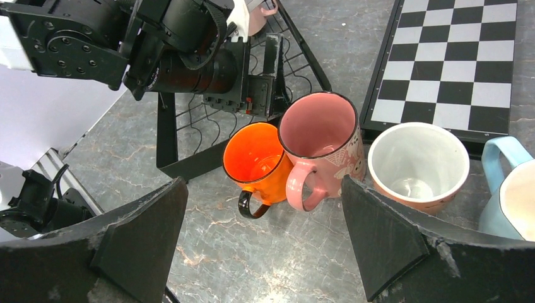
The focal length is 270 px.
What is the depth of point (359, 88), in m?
0.439
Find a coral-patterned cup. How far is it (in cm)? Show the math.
Pixel: (320, 138)
Edges: (314, 93), (328, 196)
Size in pixels = sqrt((328 - 314)**2 + (196 - 93)**2) = 104 px
Real size ~ 12.8 cm
Depth = focal length * real size / size in pixels = 270 * 12.8 / 104 = 33.2 cm
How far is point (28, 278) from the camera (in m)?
0.053
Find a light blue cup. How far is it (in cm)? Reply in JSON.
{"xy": [494, 223], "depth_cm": 21.2}
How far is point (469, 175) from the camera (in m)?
0.317
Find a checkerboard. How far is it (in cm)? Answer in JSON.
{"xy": [443, 80], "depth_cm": 34.9}
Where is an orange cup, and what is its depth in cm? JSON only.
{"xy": [257, 163], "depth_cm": 41.5}
